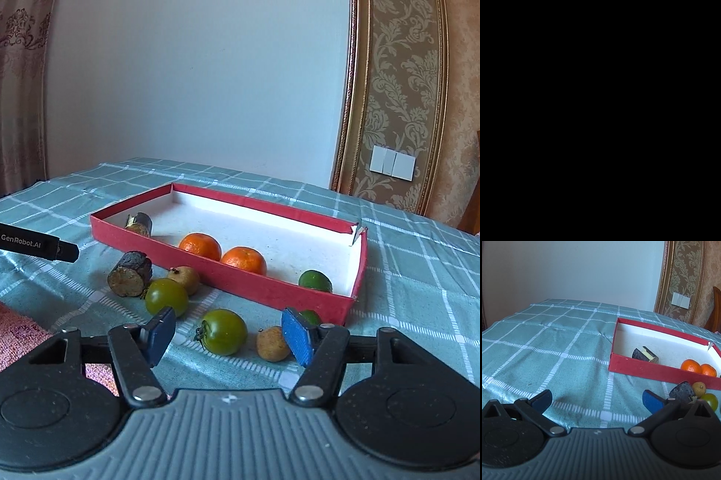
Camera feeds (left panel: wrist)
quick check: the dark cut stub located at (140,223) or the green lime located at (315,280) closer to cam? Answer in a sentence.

The green lime sits closer.

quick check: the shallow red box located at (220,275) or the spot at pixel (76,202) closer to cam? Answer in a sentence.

The shallow red box located at (220,275) sits closer.

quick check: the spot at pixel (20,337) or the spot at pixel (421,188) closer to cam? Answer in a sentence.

The spot at pixel (20,337) sits closer.

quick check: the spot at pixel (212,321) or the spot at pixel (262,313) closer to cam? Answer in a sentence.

The spot at pixel (212,321) sits closer.

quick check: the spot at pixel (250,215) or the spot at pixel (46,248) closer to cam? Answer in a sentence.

The spot at pixel (46,248) sits closer.

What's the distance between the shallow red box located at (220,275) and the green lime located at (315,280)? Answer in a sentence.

That's roughly 0.087 metres.

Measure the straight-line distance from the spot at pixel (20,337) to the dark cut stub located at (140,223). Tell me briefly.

Somewhere around 0.190 metres.

